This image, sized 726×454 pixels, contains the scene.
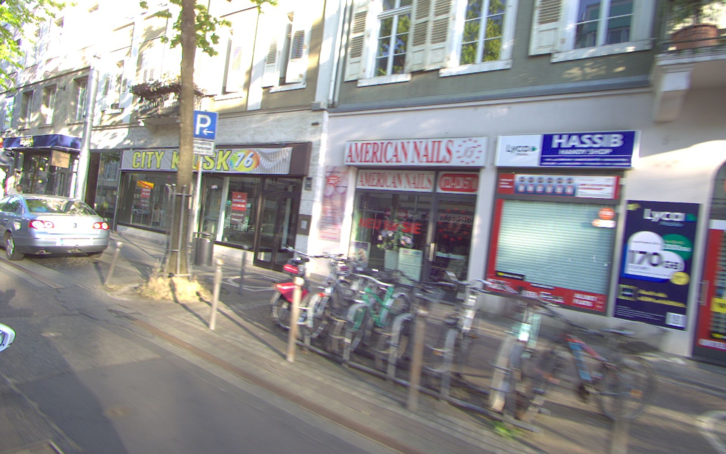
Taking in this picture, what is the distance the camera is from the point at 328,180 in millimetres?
10131

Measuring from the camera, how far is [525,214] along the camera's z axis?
7458 mm

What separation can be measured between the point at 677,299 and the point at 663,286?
10.6 inches

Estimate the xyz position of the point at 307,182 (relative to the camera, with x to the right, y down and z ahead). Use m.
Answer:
(-1.57, -1.44, 10.21)

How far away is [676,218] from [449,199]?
4032mm

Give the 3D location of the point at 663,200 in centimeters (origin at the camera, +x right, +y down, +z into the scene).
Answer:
(501, -59, 627)

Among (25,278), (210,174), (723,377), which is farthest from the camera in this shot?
(210,174)

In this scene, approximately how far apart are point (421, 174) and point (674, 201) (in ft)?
15.6

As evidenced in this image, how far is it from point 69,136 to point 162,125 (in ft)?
24.0

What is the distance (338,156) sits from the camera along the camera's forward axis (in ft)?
32.8

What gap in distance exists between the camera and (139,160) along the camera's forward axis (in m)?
14.9

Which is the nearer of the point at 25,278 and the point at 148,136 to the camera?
the point at 25,278

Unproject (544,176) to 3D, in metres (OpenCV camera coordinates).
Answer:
(3.49, -1.14, 7.24)

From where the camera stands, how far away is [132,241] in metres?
13.7

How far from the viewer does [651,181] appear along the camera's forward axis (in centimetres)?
635

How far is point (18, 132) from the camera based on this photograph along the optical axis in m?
23.7

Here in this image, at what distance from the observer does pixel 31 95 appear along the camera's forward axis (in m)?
23.9

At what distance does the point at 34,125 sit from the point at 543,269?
2852 cm

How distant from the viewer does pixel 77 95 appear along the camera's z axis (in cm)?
1978

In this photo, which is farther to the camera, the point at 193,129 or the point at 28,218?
the point at 28,218

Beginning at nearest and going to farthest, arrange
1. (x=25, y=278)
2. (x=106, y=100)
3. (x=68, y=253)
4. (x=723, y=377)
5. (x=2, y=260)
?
(x=723, y=377)
(x=25, y=278)
(x=2, y=260)
(x=68, y=253)
(x=106, y=100)

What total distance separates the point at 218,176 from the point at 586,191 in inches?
438

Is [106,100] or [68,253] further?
[106,100]
